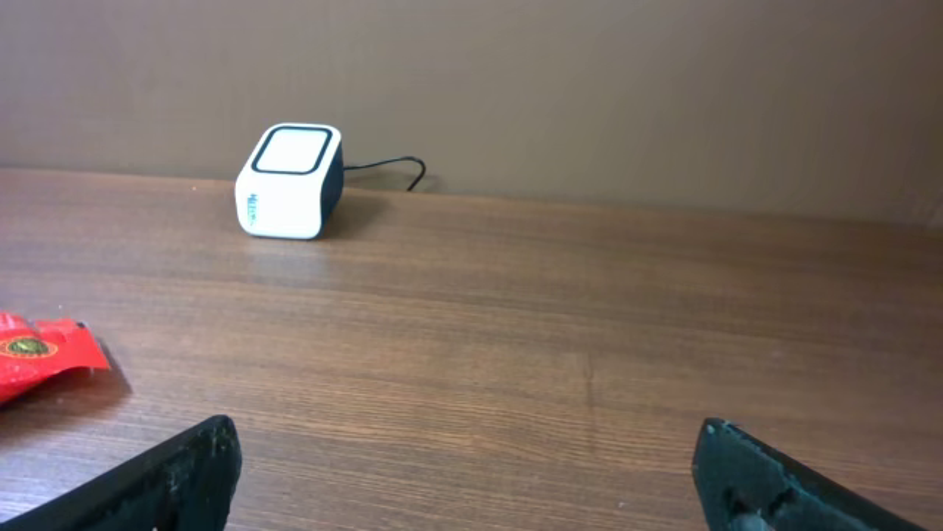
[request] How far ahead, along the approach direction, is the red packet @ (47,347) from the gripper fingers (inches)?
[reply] 7.2 in forward.
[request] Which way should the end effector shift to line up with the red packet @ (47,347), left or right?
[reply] For the red packet @ (47,347), it's left.
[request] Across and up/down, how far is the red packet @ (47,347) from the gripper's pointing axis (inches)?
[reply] Shift 10.7 in left and 4.1 in down.
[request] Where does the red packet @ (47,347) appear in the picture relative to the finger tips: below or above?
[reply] The red packet @ (47,347) appears above the finger tips in the picture.
